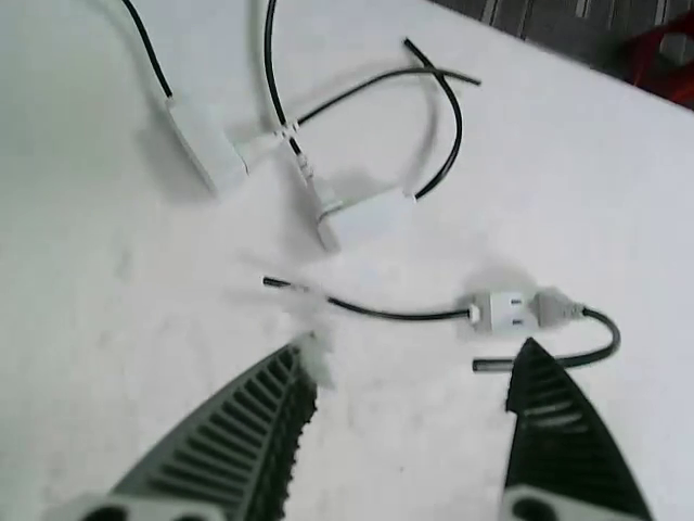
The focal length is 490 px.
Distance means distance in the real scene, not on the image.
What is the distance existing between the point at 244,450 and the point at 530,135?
281 millimetres

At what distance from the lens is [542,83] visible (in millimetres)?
313

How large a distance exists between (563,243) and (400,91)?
0.458 feet

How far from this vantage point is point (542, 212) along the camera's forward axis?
1.014 feet

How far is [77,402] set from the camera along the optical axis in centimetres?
25.1

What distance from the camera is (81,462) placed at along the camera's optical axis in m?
0.250

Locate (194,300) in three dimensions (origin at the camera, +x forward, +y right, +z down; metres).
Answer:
(0.266, -0.077, 0.024)

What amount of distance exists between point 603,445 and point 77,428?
248 millimetres

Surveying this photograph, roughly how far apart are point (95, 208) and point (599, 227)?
30.0 centimetres

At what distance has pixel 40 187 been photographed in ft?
0.830

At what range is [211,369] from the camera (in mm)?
266

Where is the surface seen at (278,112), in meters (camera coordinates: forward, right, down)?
(0.284, -0.034, -0.082)

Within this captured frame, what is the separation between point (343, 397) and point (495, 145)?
0.581 feet

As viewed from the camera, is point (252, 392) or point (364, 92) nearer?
point (252, 392)

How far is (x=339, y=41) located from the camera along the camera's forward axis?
0.289 meters

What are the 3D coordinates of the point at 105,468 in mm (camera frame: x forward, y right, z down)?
(253, -118, 109)

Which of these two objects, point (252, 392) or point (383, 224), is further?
point (383, 224)

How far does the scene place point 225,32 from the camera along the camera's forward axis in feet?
0.917

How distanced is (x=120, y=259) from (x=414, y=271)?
16.3 cm

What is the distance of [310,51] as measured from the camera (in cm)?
28.5
